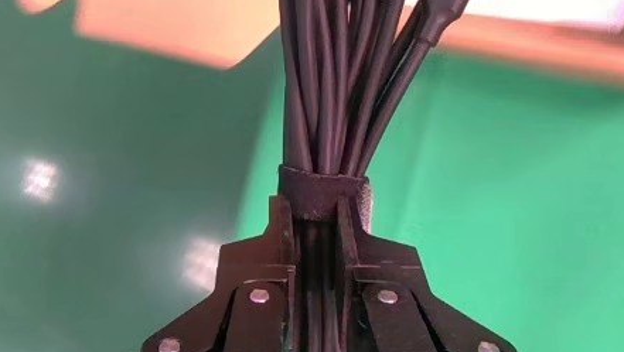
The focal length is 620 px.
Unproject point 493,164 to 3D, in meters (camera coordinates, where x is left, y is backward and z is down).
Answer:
(-0.097, -0.337, -0.006)

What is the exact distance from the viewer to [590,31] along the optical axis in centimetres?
31.4

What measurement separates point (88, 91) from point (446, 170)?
280 mm

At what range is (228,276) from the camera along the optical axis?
131 millimetres

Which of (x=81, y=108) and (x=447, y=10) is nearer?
(x=447, y=10)

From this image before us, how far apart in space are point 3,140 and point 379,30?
0.450m

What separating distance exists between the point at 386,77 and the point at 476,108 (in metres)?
0.196

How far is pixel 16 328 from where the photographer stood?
1.610ft

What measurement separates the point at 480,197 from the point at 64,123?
32.3 centimetres

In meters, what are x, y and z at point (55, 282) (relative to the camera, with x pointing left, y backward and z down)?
(0.206, -0.481, 0.086)

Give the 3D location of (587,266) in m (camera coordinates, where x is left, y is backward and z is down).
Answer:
(-0.139, -0.317, 0.046)

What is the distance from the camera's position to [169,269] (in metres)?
0.432

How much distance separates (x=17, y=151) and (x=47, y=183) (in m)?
0.043

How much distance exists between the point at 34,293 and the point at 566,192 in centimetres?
40.5

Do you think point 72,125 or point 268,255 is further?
point 72,125

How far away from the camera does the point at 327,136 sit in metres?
0.153

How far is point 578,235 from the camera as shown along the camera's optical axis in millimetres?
319

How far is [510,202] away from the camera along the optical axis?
33.3 cm

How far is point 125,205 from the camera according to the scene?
0.452 metres

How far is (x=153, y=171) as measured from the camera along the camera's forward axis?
44.0cm

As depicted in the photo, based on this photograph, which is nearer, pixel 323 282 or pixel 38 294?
pixel 323 282
